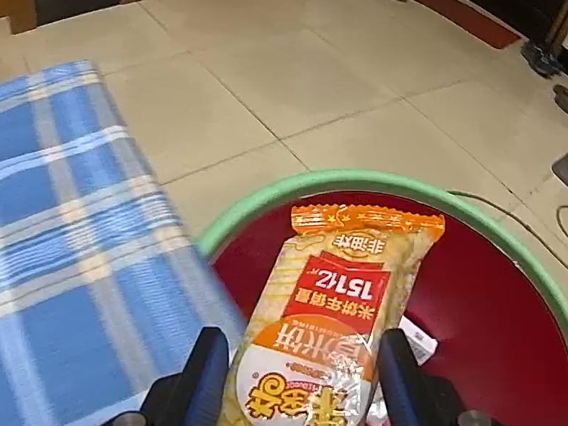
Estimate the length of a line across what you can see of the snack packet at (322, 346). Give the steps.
Actual size ≈ 3.6 cm
Endpoints: (249, 324), (375, 363)
Apparent size = √((375 − 249)² + (363 − 324)²) = 132 px
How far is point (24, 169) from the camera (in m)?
0.207
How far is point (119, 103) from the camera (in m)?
1.092
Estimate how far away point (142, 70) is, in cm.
120.2
